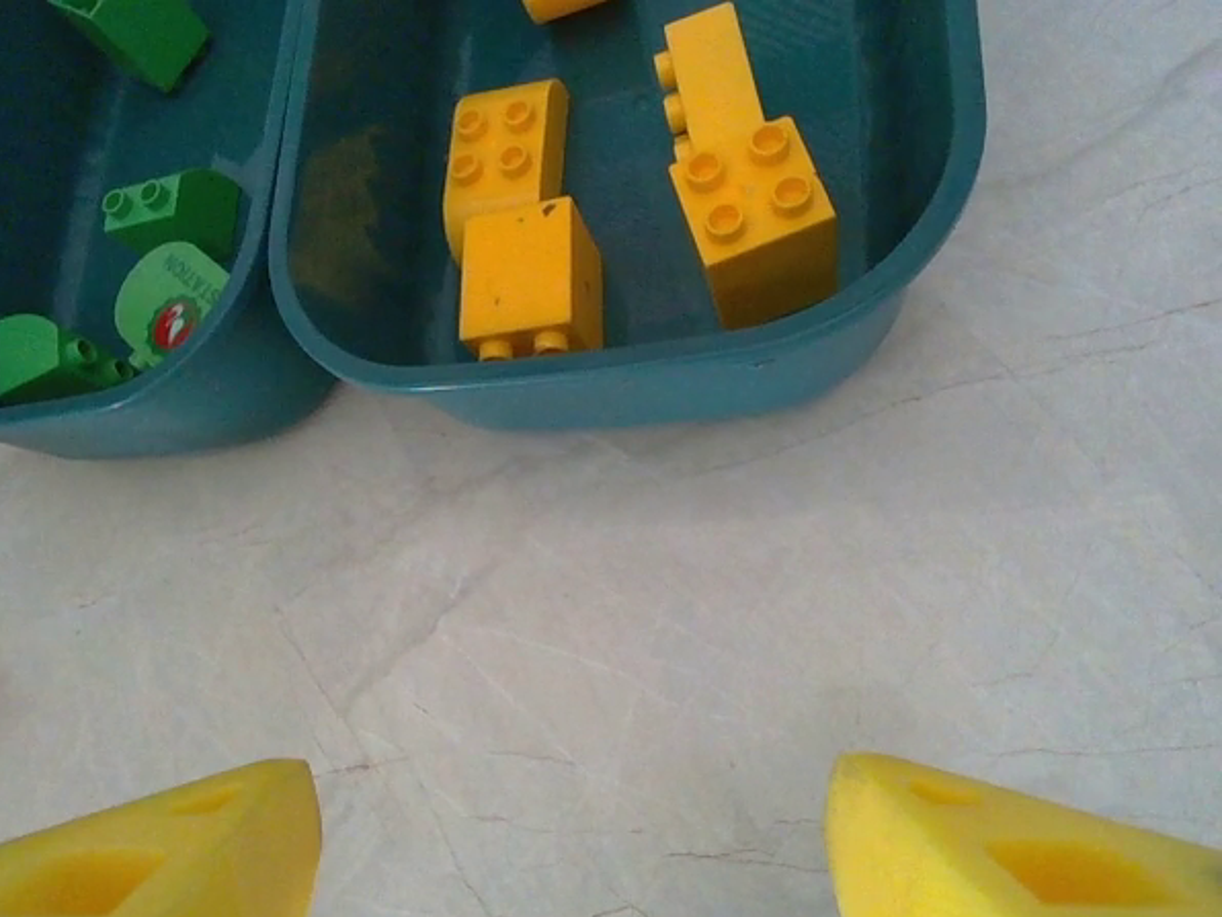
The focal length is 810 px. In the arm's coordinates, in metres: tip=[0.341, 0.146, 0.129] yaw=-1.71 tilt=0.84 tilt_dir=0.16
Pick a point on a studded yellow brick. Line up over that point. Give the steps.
Studded yellow brick: pixel (755, 200)
Where the gripper would land: (713, 784)
Offset right in the image: about 0.025 m
Offset up in the image: about 0.131 m
Image right, in the arm's axes = (cos(yaw), sin(yaw)) = (cos(-1.71), sin(-1.71)) = (-0.139, -0.990)
Image up, in the arm's axes = (-sin(yaw), cos(yaw)) = (0.990, -0.139)
Move = offset right * image right + offset up * image up = 0.025 * (-0.139, -0.990) + 0.131 * (0.990, -0.139) = (0.126, -0.043) m
Goal = tip + move = (0.341, 0.146) + (0.126, -0.043) = (0.467, 0.103) m
Distance to move = sqrt(0.126^2 + (-0.043)^2) = 0.133 m
Lined up before moving (within 0.02 m)? 0.133 >= 0.02, so no
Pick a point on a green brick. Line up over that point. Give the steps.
Green brick: pixel (189, 206)
Where the gripper would land: (713, 784)
Offset right in the image: about -0.164 m
Offset up in the image: about 0.188 m
Image right, in the arm's axes = (cos(yaw), sin(yaw)) = (cos(-1.71), sin(-1.71)) = (-0.139, -0.990)
Image up, in the arm's axes = (-sin(yaw), cos(yaw)) = (0.990, -0.139)
Move = offset right * image right + offset up * image up = -0.164 * (-0.139, -0.990) + 0.188 * (0.990, -0.139) = (0.209, 0.136) m
Goal = tip + move = (0.341, 0.146) + (0.209, 0.136) = (0.550, 0.282) m
Distance to move = sqrt(0.209^2 + 0.136^2) = 0.249 m
Lined up before moving (within 0.02 m)? 0.249 >= 0.02, so no
